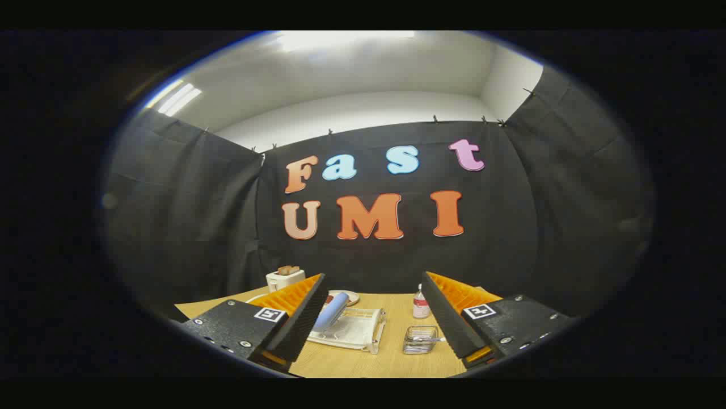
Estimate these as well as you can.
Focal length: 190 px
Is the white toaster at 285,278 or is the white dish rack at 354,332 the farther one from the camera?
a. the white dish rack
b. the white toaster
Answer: b
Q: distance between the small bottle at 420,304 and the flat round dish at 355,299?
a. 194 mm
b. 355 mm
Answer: b
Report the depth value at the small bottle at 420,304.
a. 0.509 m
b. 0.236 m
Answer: a
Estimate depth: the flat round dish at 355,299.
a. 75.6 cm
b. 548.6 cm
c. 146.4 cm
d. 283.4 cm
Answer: a
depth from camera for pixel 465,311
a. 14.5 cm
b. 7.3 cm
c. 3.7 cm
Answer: b
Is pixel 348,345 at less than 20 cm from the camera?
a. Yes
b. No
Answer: b
